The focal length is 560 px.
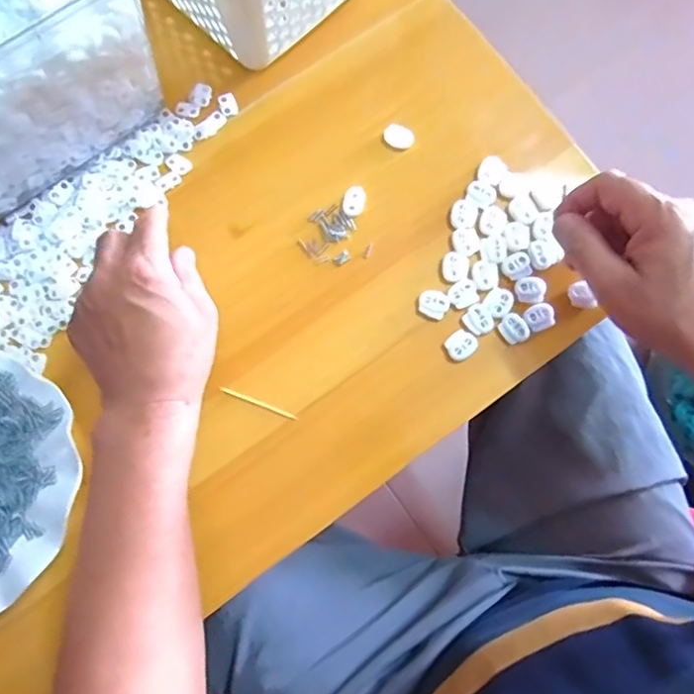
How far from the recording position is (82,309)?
0.339m

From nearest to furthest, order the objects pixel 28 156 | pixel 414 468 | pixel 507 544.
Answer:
1. pixel 28 156
2. pixel 507 544
3. pixel 414 468

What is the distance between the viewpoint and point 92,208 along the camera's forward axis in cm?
42.7

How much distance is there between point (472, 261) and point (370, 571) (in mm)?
271

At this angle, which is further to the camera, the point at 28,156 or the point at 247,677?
the point at 247,677

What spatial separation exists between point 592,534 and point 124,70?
49.3 centimetres

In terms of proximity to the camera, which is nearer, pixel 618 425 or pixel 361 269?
pixel 361 269

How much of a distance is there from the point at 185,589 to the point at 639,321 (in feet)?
1.007

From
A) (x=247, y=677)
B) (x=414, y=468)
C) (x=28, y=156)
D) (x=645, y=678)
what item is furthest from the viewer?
(x=414, y=468)

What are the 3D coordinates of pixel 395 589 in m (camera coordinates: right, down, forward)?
(0.041, 0.204, 0.474)

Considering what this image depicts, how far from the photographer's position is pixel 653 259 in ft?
1.060

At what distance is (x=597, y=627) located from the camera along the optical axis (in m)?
0.344

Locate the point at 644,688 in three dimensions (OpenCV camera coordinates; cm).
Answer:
(14.8, 17.0, 27.9)

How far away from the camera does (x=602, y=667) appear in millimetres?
306

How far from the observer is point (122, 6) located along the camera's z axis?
1.144ft

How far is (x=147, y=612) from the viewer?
294mm

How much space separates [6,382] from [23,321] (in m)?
0.051

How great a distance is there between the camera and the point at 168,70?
46.3 centimetres

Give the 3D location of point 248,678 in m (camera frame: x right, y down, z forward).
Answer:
(-0.076, 0.257, 0.435)

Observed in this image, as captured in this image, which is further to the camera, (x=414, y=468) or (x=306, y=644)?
(x=414, y=468)

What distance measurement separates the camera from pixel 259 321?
16.39 inches

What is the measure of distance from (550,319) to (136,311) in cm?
28.3

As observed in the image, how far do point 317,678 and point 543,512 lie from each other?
22.3 cm
